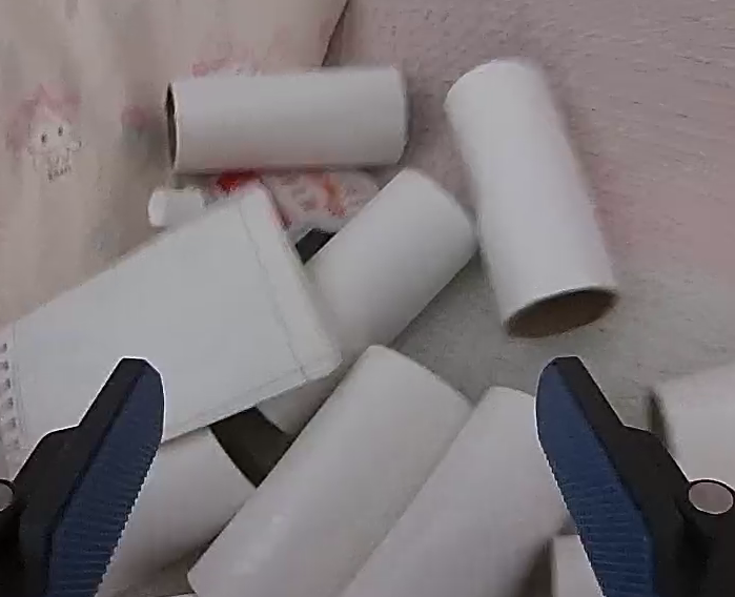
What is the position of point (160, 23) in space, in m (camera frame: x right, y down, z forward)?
(-0.095, -0.124, 0.266)

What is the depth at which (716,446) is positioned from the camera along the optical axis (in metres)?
0.17

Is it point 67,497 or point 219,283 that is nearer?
point 67,497

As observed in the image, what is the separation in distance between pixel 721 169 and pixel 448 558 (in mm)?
175

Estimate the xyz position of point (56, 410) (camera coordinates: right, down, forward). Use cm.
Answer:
(-11.9, 4.7, 22.8)

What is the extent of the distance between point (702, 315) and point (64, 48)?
0.30 m

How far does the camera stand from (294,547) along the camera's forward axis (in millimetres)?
197

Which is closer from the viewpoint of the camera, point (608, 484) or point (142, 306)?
point (608, 484)

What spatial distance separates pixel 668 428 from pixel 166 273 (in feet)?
0.60

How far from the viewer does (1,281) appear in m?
0.25

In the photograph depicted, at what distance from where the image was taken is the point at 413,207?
9.87 inches

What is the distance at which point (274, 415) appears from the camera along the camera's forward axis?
227 millimetres

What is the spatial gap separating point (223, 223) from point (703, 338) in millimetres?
190

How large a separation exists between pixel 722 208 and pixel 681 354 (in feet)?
0.20

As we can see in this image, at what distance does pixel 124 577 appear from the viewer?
0.21 meters

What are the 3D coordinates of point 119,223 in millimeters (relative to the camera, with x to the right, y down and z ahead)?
(-108, -31, 267)

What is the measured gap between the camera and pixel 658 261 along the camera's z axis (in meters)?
0.24

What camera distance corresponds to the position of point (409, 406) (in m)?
0.21

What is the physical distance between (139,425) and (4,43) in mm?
243

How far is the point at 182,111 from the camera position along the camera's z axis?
259mm

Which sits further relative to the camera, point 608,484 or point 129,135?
point 129,135
